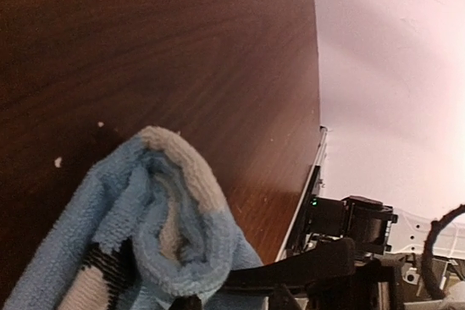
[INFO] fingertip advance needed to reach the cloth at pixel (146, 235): 6 mm.
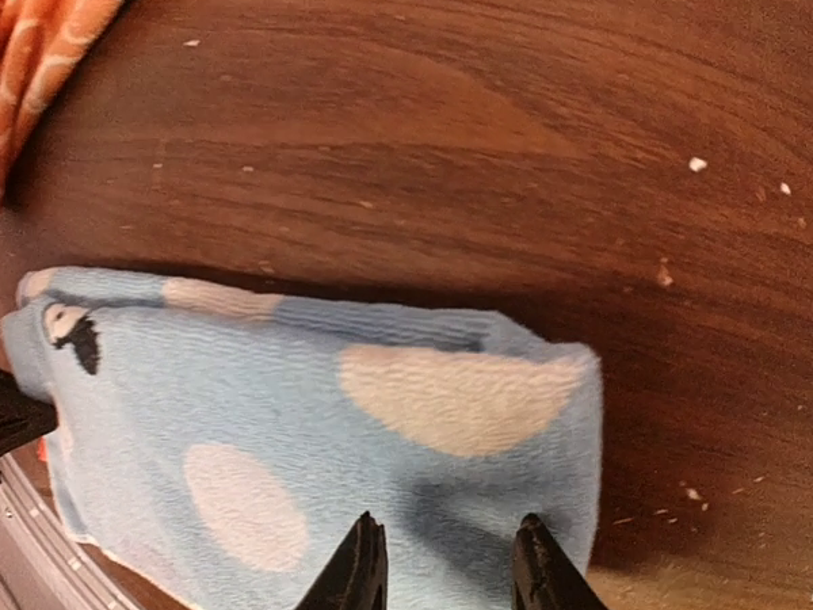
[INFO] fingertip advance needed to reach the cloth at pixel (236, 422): 29 mm.
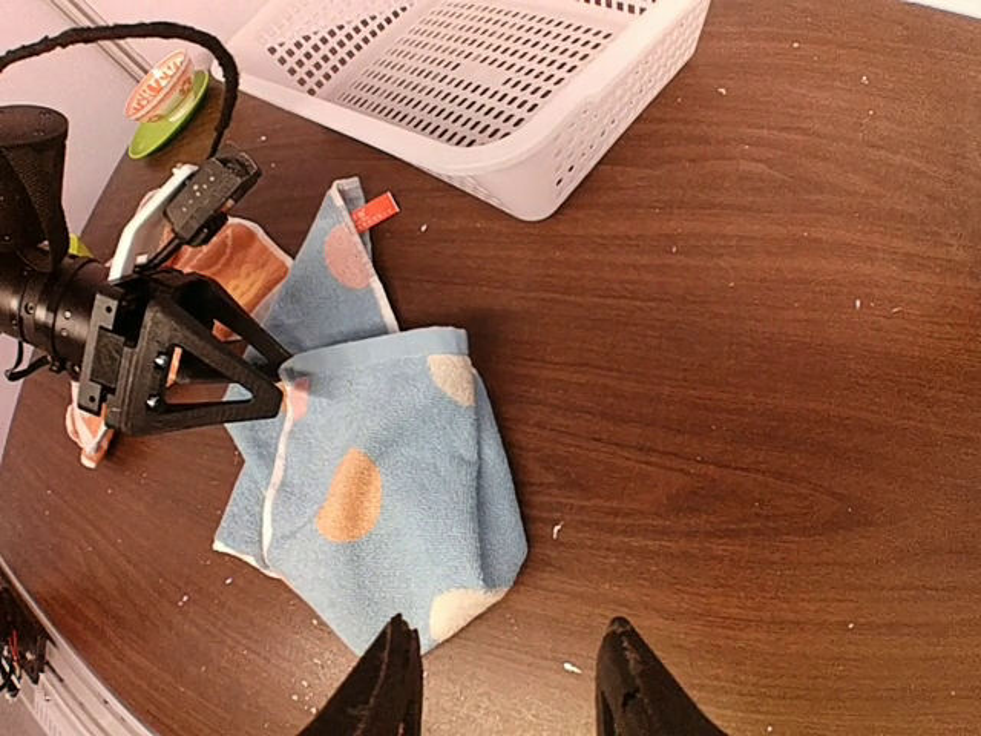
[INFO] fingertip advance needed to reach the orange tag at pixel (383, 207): 288 mm.
